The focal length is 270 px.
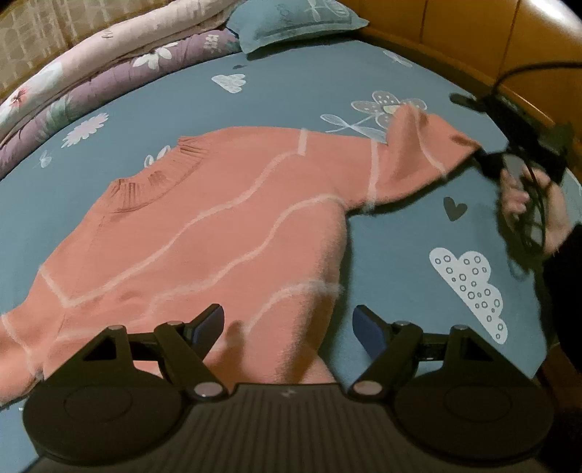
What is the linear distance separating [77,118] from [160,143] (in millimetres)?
467

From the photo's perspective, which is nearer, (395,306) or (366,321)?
(366,321)

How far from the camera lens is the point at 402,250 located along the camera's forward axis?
0.276 m

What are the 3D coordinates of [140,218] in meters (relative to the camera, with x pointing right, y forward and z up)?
(-0.186, 0.305, 0.034)

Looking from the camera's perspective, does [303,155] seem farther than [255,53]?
No

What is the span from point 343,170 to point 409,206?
0.092 metres

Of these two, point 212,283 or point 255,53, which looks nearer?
point 212,283

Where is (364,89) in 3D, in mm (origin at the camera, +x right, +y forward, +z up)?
(159, 486, 328)

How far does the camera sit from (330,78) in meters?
0.518

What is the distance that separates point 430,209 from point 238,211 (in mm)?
233

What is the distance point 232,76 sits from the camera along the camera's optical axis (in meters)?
0.548

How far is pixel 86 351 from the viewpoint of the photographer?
0.066 metres

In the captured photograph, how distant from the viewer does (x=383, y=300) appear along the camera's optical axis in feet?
0.809

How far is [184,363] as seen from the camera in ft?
0.230

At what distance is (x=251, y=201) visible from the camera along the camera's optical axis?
11.85 inches

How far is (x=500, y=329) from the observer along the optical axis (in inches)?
8.54

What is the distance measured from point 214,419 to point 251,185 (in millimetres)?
288
